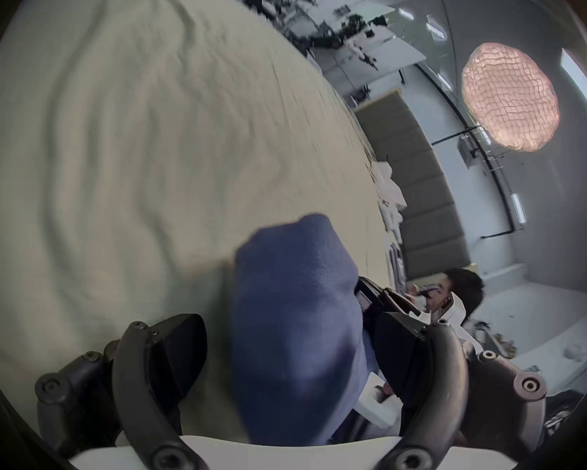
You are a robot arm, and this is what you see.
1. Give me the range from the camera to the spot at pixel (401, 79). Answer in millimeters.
Approx. 5606 millimeters
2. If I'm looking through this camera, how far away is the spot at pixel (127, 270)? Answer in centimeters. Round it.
Approx. 8 centimeters
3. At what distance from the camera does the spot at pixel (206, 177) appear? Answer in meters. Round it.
Approx. 0.13 meters
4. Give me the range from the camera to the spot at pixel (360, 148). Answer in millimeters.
Approx. 757 millimeters
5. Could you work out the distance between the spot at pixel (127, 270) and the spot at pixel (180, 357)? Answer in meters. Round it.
Approx. 0.05 meters
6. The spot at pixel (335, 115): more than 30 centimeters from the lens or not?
Yes
